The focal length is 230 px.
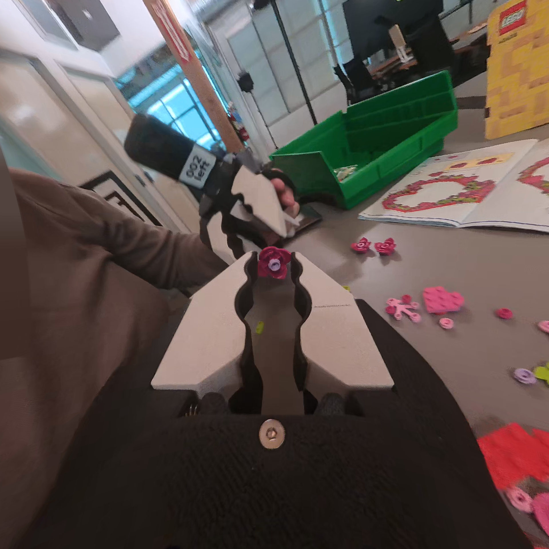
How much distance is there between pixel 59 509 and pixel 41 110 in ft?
10.794

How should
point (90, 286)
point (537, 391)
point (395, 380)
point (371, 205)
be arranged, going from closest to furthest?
point (395, 380)
point (537, 391)
point (90, 286)
point (371, 205)

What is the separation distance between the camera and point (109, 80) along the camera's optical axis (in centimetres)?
319.6

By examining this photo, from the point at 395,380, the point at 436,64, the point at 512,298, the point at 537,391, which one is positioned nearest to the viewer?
the point at 395,380

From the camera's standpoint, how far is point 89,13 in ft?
9.251

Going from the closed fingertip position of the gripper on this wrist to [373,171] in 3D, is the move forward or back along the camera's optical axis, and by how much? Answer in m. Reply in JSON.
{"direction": "forward", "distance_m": 0.180}

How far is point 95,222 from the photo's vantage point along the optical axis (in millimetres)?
319

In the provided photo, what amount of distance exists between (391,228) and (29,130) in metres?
2.952

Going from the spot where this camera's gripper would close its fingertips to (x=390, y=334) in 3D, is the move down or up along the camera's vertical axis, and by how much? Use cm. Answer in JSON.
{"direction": "down", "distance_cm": 3.4}

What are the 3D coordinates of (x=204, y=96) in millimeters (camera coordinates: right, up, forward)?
(-735, 1864, 2412)

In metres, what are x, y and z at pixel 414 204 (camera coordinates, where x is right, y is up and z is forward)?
(0.177, 0.088, 0.291)

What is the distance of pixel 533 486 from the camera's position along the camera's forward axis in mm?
99

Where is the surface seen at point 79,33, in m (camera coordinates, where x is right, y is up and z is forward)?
(-2.349, 2.900, 2.776)

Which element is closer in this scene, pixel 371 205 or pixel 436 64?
pixel 371 205

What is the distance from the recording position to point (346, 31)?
4.826 meters

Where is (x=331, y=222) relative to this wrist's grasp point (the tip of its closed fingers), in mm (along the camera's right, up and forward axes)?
(91, 68, 212)

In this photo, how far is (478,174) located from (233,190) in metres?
0.290

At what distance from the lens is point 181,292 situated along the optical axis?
592 mm

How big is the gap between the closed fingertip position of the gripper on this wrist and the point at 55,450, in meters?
0.222

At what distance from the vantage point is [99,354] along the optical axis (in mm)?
231

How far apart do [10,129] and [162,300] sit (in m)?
2.501

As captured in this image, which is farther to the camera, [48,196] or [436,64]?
[436,64]

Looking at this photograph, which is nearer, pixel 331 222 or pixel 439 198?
pixel 439 198

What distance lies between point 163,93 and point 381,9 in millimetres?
4121

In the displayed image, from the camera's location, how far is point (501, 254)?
0.187m

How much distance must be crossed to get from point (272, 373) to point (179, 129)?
547.3 cm

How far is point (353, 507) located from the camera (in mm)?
41
